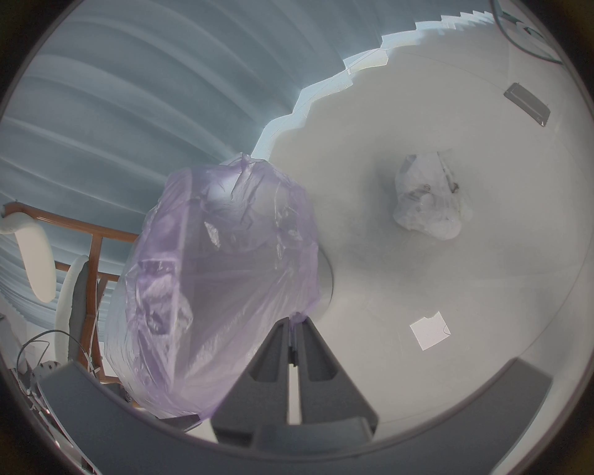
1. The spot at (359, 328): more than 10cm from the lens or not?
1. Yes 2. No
1
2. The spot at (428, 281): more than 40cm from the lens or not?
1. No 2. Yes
1
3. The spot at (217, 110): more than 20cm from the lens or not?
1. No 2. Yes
2
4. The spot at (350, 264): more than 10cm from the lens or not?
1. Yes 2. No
1
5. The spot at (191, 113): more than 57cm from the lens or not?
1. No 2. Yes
1
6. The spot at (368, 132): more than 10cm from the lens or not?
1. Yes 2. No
1
